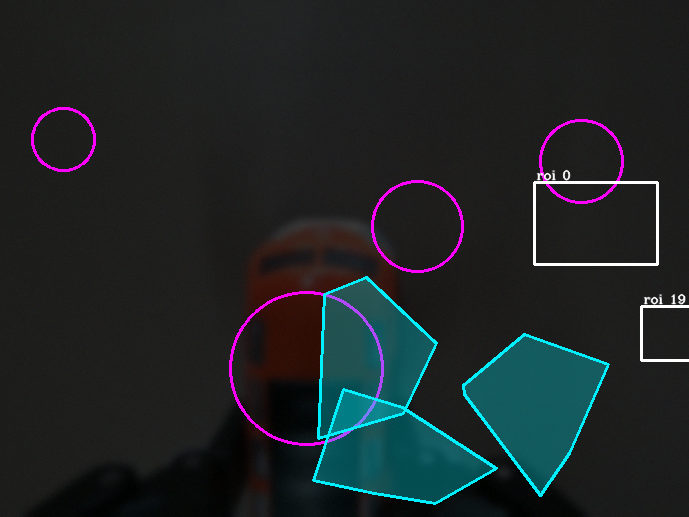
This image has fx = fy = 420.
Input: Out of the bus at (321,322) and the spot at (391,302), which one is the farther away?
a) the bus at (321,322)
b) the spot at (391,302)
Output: b
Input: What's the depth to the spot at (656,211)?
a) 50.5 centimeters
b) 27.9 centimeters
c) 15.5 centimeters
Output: c
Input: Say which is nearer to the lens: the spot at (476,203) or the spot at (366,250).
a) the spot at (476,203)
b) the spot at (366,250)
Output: b
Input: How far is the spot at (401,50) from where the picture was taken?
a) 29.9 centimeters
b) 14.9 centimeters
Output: b
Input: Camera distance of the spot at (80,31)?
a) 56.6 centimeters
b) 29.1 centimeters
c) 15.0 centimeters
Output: c
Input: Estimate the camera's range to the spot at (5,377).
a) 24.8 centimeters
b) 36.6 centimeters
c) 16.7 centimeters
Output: c
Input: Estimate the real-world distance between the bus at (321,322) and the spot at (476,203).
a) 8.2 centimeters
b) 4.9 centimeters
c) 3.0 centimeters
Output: a
